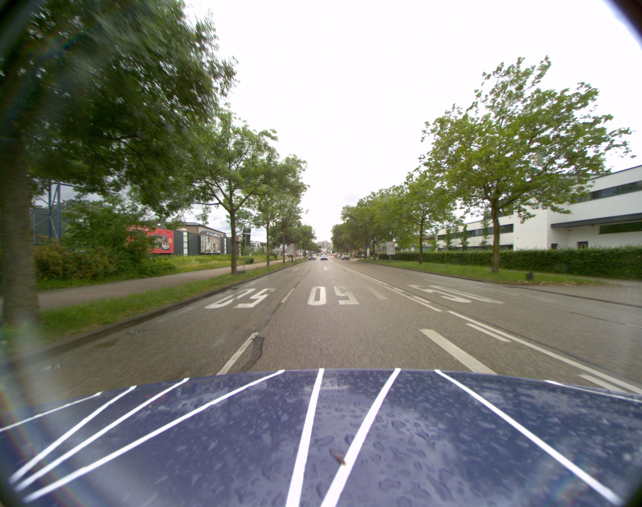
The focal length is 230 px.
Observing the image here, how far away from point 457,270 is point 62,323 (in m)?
21.1

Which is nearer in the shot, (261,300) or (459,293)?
(261,300)

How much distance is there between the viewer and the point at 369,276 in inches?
633

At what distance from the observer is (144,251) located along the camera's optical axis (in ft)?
49.5

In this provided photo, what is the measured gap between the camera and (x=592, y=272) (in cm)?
1316

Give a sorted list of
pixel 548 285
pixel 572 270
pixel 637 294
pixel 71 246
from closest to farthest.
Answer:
1. pixel 637 294
2. pixel 548 285
3. pixel 71 246
4. pixel 572 270

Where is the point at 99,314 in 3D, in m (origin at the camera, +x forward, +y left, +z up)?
(5.43, 5.37, -1.40)

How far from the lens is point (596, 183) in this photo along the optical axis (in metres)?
24.9

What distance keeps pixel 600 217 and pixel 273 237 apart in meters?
42.7

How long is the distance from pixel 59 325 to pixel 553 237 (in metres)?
41.2

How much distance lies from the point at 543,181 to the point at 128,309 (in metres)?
20.2

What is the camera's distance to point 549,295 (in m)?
9.60

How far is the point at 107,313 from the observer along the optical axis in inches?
218

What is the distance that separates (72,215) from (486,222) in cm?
5045

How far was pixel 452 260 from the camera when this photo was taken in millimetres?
27035

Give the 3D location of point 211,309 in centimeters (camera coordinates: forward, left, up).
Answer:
(723, 356, -172)

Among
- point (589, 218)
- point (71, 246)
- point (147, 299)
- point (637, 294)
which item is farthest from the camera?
point (589, 218)

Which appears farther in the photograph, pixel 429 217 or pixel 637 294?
pixel 429 217

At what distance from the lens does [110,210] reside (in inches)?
526

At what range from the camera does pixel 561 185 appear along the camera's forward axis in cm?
1189

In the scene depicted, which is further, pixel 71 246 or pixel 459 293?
pixel 71 246

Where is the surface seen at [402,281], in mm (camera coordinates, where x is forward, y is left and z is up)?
(13161, -4705, -1502)

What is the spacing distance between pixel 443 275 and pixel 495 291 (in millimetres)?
7658
